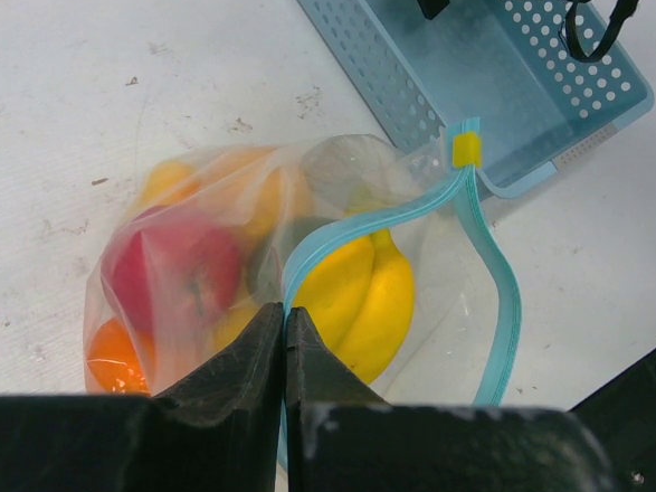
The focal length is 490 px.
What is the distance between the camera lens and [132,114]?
0.391 metres

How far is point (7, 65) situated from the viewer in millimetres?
372

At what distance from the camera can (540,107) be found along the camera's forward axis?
0.509 m

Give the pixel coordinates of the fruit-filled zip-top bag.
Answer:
(341, 164)

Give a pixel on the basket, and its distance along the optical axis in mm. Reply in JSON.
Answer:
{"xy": [357, 53], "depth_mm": 422}

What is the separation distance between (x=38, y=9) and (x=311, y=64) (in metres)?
0.234

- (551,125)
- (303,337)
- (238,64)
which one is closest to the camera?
(303,337)

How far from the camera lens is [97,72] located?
0.392 m

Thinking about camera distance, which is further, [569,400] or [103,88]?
[569,400]

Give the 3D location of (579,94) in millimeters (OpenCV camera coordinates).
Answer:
(246, -148, 488)

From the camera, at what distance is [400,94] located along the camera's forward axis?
15.81 inches

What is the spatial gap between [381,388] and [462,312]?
0.099m

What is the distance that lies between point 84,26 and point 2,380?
11.41 inches

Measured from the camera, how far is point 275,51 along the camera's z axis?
0.443 meters

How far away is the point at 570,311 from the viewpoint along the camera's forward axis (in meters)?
0.459

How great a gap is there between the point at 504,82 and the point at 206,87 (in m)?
0.300

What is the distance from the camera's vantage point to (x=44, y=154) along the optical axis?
1.191 ft

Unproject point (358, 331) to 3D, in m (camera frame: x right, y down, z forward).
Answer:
(0.014, 0.041, 0.231)

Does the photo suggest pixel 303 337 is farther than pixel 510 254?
No
